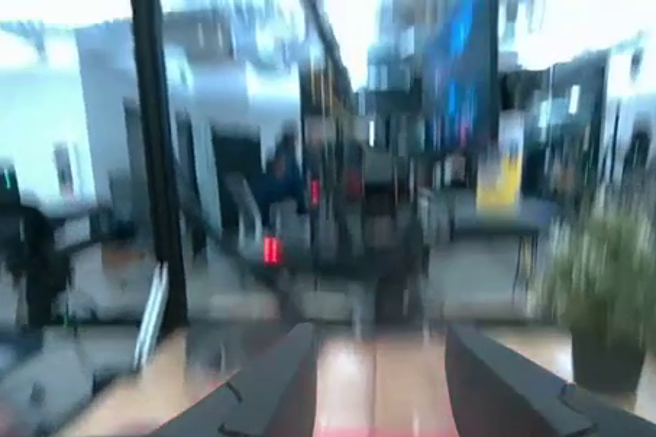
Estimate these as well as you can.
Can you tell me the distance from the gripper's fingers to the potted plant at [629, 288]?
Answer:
0.438 meters
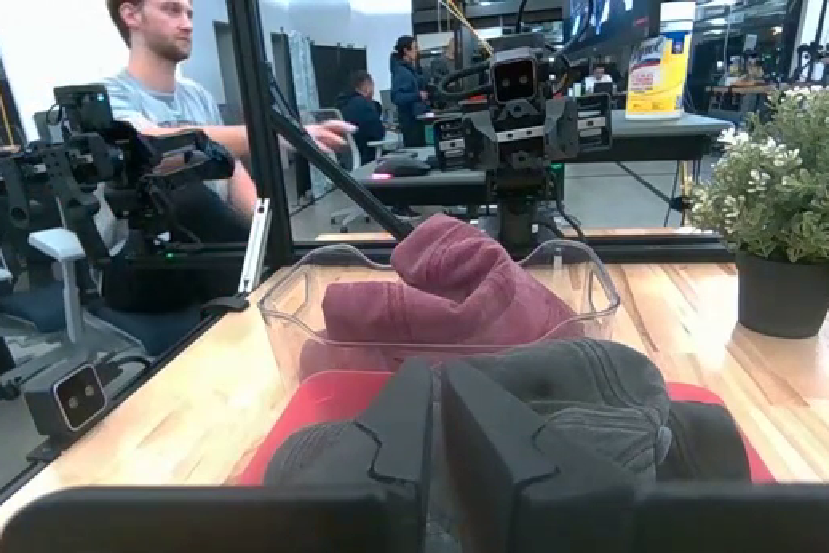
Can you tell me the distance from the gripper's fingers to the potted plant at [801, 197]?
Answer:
0.441 meters
